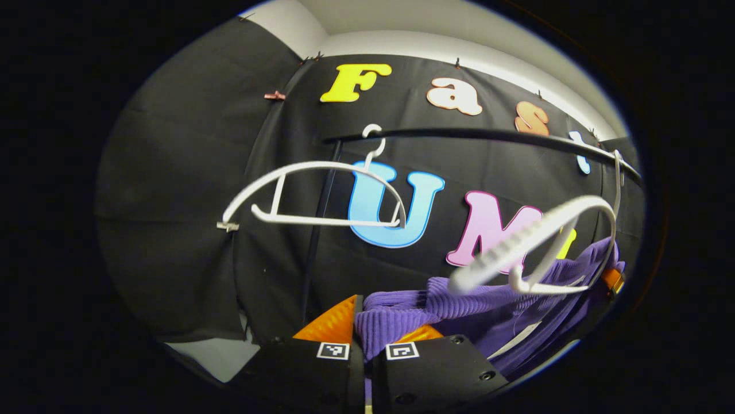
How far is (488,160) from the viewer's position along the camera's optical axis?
54.6 cm

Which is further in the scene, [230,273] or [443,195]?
[230,273]

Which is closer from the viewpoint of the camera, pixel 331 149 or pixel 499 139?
pixel 499 139

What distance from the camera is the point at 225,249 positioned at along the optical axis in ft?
2.23

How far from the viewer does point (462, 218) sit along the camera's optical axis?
0.57 meters

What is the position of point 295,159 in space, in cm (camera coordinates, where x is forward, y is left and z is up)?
(70.3, 30.4, 24.5)

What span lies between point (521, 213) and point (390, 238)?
51.8 centimetres

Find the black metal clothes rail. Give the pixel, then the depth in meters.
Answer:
[487, 136], 0.160 meters

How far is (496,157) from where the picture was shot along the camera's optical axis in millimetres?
536

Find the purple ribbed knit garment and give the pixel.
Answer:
(460, 301)

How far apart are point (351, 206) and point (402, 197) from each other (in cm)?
18.3

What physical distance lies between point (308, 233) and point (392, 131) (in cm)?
58.0

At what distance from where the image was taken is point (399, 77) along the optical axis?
609 mm

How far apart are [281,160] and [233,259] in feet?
2.08

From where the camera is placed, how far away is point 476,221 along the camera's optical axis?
22.22 inches

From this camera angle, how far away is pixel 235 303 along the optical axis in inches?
28.31

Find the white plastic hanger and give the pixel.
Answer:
[552, 230]

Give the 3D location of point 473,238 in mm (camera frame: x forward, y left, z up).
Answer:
(566, -374, -110)

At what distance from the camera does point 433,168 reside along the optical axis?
59.4cm
